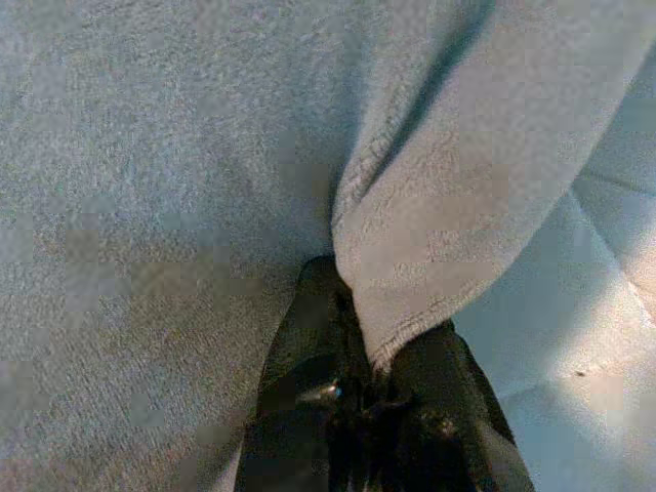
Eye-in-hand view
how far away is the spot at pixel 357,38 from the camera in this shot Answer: Its depth is about 6 centimetres.
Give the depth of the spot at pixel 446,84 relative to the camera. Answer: It's roughly 6 centimetres from the lens.
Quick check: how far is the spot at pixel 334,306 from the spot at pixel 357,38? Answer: Estimated: 4 centimetres.
